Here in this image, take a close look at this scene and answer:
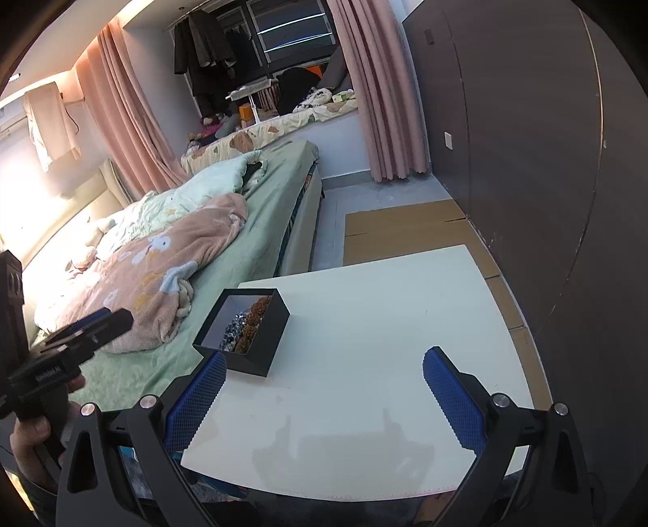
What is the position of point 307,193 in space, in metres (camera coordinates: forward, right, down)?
(1.259, -0.085, -0.443)

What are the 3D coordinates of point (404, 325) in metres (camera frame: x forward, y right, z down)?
(0.326, 0.111, 0.065)

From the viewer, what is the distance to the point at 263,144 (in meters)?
1.64

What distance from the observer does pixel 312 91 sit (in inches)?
67.09

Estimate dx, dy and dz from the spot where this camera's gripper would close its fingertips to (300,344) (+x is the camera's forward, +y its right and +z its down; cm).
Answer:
(22.4, -3.5, 6.0)

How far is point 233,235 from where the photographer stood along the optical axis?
674 millimetres

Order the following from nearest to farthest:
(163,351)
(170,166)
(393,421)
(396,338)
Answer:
(393,421) < (396,338) < (163,351) < (170,166)

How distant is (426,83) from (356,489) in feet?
5.80

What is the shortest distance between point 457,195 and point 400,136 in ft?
1.81

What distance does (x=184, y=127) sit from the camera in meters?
1.84

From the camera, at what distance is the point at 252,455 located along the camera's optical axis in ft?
0.79

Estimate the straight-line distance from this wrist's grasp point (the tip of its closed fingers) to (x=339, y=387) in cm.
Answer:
18.8

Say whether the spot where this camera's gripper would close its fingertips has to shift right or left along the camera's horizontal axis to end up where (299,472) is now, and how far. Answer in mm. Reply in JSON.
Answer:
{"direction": "left", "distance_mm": 28}

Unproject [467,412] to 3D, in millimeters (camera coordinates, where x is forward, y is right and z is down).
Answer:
(66, 49, 46)

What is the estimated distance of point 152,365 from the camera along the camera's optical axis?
394 mm

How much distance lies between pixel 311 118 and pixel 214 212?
49.00 inches

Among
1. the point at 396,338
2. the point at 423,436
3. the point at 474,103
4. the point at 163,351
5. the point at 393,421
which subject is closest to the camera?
the point at 423,436

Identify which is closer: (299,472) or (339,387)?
(299,472)

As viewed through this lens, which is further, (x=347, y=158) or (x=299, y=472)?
(x=347, y=158)

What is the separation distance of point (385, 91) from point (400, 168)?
0.56 meters

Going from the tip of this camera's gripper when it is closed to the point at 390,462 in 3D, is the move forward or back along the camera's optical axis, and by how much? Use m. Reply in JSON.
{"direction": "forward", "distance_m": 0.072}

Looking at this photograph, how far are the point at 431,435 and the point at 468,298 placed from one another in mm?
200

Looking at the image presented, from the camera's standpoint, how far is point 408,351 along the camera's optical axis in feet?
0.97

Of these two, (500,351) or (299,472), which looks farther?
(500,351)

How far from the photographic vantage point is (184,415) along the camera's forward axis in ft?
0.22

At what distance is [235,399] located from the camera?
12.07 inches

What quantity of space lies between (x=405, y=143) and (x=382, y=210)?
0.56 m
